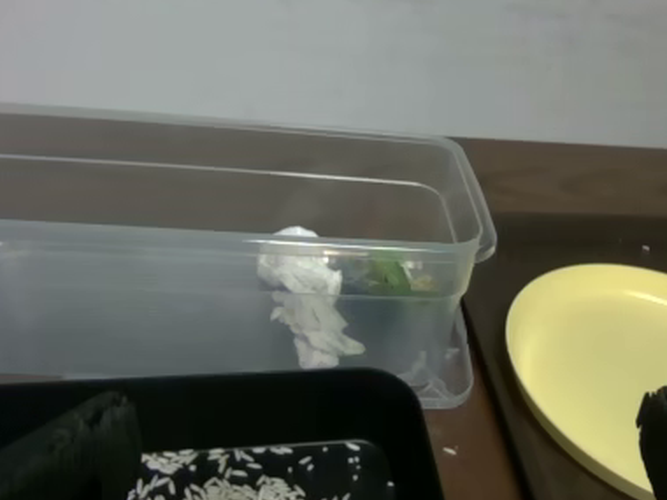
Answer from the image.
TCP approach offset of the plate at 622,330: 22.6 cm.
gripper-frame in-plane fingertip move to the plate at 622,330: Right by 15.1 cm / down by 15.4 cm.
